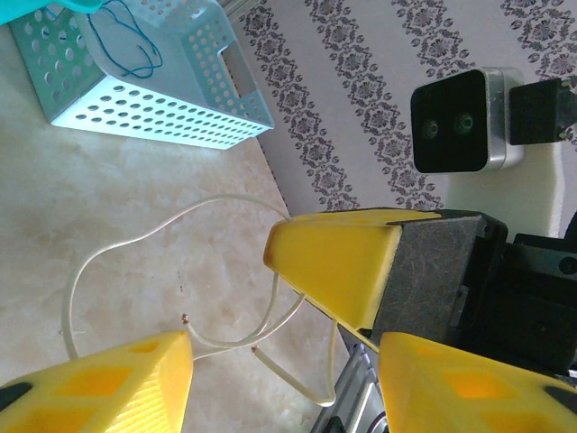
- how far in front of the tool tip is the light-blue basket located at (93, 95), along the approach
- 0.204 meters forward.
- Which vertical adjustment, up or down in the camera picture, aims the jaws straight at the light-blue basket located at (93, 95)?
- Nudge it up.
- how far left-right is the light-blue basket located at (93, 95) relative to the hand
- Maybe 0.143 meters to the left.
